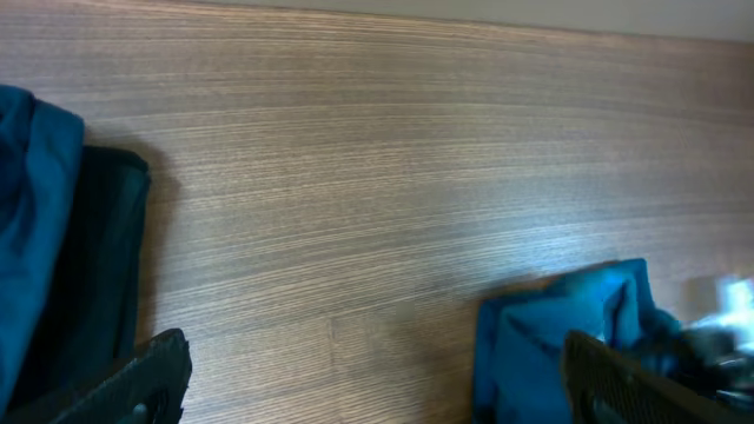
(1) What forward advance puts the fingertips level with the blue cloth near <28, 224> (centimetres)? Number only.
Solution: 10.0
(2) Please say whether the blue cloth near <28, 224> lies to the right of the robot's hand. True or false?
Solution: false
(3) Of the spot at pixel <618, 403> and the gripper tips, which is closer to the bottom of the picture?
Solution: the spot at pixel <618, 403>
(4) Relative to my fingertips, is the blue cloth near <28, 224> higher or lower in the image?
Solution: higher
